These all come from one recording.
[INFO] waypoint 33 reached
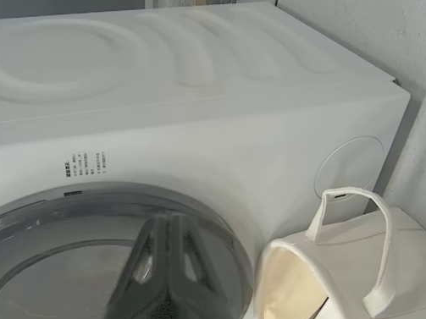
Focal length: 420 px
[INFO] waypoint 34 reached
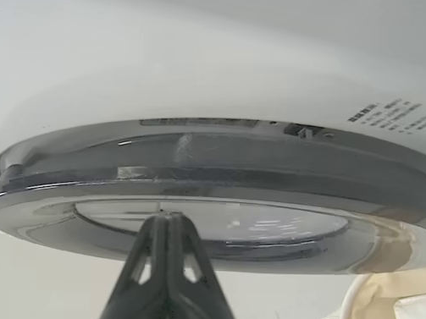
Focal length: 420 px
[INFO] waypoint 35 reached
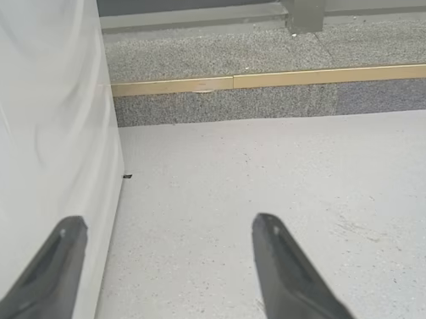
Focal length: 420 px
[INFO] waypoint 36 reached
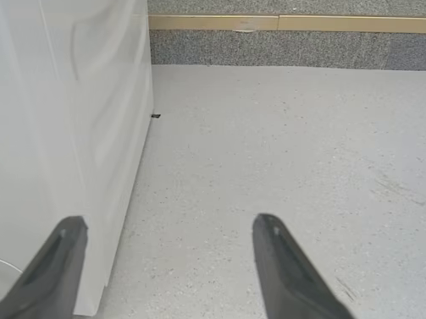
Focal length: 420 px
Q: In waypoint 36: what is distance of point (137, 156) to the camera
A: 62.8cm.
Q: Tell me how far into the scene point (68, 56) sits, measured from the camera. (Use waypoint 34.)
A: 20.1cm.
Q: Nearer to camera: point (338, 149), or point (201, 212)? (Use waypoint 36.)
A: Point (201, 212).
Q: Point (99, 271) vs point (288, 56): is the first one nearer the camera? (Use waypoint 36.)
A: Yep.
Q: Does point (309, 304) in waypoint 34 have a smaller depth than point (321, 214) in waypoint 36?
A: Nope.
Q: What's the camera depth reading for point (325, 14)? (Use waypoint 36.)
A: 87.3cm.
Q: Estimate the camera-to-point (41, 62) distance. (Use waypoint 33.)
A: 54.2cm.
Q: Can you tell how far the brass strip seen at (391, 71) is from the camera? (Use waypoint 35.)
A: 95.8cm.
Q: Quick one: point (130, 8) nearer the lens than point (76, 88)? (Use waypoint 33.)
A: Nope.
